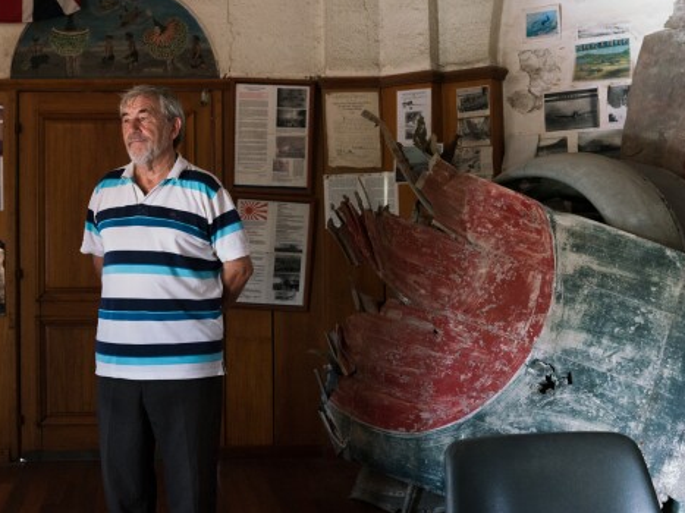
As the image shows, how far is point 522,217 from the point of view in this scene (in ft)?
12.1

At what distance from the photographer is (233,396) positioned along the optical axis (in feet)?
17.3

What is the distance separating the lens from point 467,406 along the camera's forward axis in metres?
3.78

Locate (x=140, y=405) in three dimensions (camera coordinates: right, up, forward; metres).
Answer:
(-0.68, -0.50, 2.98)

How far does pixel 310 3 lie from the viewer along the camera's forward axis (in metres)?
5.42

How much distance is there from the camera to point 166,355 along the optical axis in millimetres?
2922

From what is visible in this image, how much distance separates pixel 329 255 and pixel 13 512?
227cm

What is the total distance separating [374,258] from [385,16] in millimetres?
1877

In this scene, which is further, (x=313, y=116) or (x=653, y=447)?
(x=313, y=116)

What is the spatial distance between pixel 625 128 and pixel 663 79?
29 centimetres

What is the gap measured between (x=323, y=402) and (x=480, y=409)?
919 mm

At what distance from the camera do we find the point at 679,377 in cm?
346

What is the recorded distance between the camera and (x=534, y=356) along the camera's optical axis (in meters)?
3.64

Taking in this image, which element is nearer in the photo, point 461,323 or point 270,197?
point 461,323

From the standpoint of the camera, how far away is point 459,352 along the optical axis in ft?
12.5

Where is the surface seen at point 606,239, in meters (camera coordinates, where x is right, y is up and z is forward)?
(0.98, 0.06, 3.55)

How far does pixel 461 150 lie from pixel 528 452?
3511 mm

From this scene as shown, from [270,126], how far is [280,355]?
1.35m

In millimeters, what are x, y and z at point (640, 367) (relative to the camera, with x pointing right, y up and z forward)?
(1087, -407, 3502)

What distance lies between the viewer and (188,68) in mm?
5287
